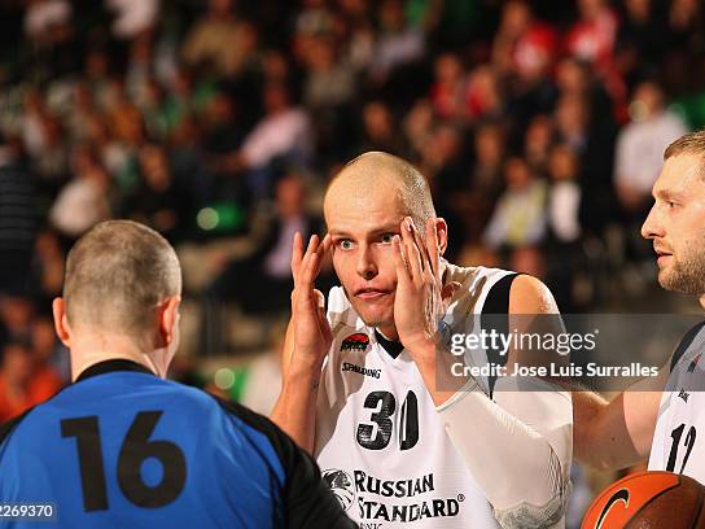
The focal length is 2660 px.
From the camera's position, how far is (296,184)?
66.4 ft

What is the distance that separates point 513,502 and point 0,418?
41.8 feet

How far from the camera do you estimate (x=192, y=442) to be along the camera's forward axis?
20.9ft

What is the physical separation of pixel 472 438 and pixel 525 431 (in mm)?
188

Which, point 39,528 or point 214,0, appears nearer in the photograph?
point 39,528

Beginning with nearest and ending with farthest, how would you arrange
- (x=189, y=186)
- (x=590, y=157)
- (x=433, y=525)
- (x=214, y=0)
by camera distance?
(x=433, y=525), (x=590, y=157), (x=189, y=186), (x=214, y=0)

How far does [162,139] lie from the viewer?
994 inches

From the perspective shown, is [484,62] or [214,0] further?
[214,0]

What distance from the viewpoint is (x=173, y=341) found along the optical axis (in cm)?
688

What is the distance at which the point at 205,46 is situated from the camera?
27.4 metres

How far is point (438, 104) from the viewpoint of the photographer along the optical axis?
906 inches

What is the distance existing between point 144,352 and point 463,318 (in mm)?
1476

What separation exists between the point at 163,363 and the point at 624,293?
37.5ft

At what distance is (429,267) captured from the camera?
761 centimetres

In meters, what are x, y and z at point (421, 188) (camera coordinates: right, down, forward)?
(0.21, -0.23, 8.04)

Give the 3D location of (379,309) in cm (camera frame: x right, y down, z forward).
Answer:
(8, 13, 783)

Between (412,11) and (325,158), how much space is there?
2.60 m

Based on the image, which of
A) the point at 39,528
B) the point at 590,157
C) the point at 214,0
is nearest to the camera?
the point at 39,528

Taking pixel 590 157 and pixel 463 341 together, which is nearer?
pixel 463 341

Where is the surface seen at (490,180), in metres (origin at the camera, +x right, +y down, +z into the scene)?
(1.02, -0.62, 19.64)

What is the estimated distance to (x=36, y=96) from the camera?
28359 millimetres

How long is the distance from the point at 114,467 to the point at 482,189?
13395mm

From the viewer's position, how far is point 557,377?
784 cm
